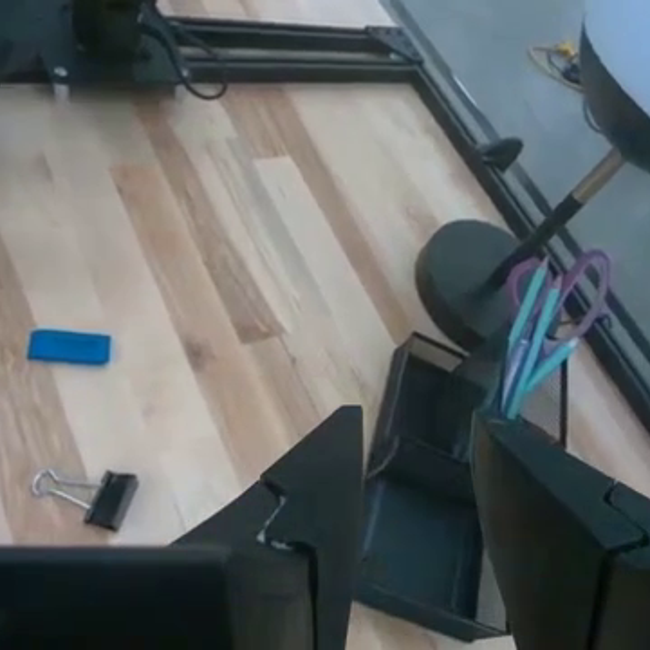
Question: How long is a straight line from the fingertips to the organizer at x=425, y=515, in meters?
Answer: About 0.350 meters.

